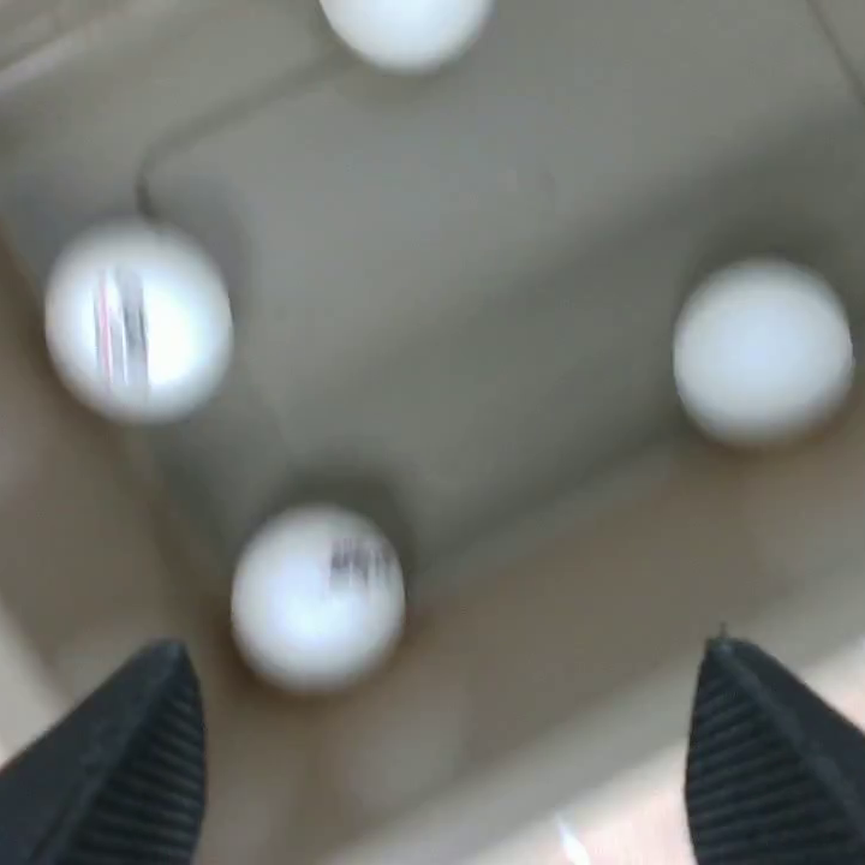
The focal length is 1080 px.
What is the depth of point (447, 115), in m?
0.269
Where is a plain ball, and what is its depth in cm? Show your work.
Pixel: (764, 340)
Opposite edges: (764, 260), (764, 443)
Apparent span = 443 - 260 = 183 px
Real span ~ 4.4 cm
Depth = focal length * real span / apparent span = 1080 * 4.4 / 183 = 26.0 cm
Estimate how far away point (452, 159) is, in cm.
27.0
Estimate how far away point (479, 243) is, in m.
0.271
